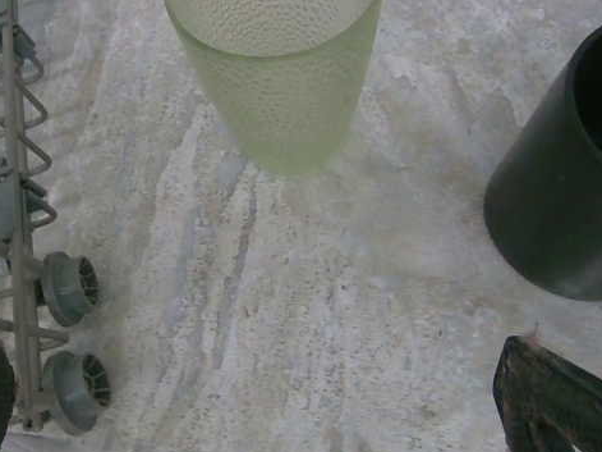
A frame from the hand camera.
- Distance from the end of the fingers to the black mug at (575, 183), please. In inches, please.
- approximately 5.1 inches
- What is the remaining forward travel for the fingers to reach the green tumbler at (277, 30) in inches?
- approximately 6.9 inches
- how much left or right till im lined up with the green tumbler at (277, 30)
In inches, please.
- 0.5 inches right
